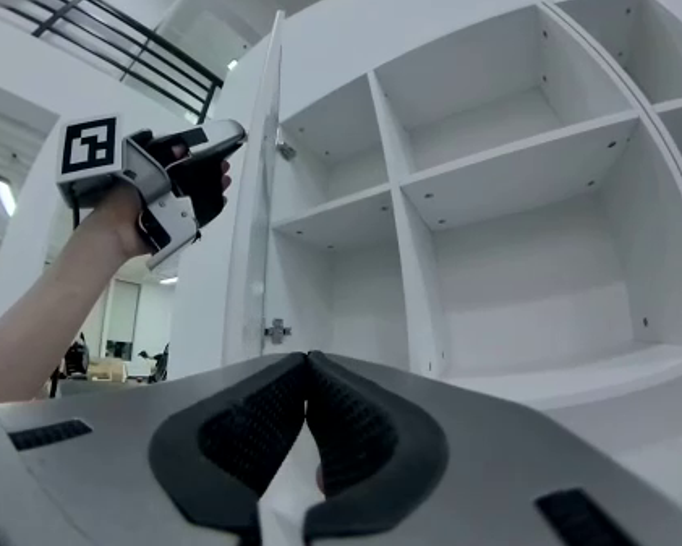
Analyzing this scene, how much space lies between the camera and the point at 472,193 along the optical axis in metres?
0.40

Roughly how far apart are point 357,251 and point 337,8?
1687 millimetres

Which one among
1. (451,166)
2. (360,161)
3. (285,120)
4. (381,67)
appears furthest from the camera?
(360,161)

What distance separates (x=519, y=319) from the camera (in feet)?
1.51

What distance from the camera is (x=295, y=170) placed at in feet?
2.03

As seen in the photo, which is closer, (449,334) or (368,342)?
(449,334)

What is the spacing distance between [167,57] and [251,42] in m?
1.69

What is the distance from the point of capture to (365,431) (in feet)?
0.26

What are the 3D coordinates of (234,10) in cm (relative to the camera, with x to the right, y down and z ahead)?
(-135.8, -354.5, 194.5)

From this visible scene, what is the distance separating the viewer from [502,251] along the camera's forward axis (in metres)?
0.49

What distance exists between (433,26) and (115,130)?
1.12 m

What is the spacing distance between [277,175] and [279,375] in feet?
1.83

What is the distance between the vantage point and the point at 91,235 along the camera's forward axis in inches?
6.01

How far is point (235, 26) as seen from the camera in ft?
7.19

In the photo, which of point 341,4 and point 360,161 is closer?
point 360,161

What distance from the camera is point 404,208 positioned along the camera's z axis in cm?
37.8

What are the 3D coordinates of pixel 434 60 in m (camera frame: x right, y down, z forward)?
(0.233, -0.462, 0.416)

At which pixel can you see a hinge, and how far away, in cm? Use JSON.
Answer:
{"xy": [274, 331], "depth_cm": 49.2}
